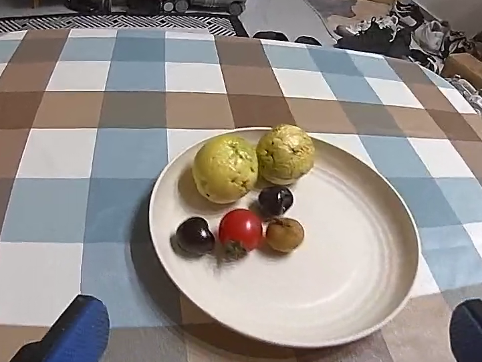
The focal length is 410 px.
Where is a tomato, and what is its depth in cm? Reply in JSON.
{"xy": [241, 228], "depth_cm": 30.7}
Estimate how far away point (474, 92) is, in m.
1.628
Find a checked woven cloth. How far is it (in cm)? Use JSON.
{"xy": [23, 163], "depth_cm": 34.1}
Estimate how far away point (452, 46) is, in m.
2.094
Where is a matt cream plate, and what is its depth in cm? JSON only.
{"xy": [377, 297], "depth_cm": 31.6}
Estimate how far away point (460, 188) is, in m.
0.468
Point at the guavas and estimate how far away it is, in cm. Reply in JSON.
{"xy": [224, 168], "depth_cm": 32.5}
